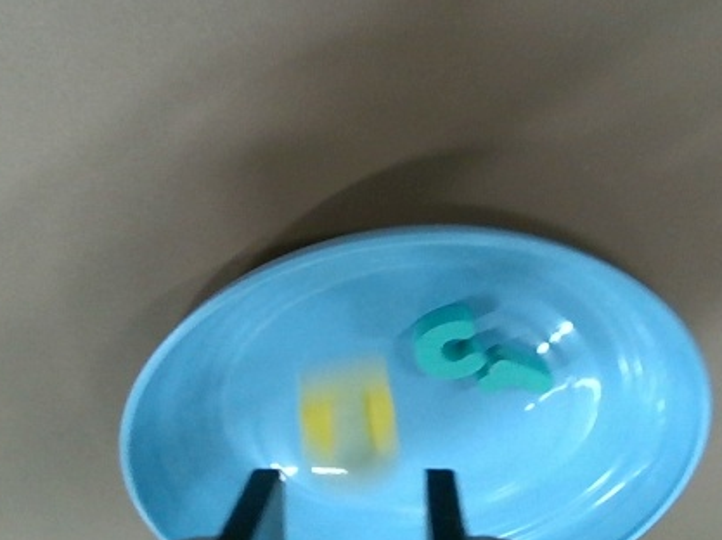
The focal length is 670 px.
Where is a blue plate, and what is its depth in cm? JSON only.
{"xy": [568, 469], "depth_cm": 26.1}
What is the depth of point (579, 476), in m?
0.261
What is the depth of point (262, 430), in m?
0.240
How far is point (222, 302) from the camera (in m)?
0.183
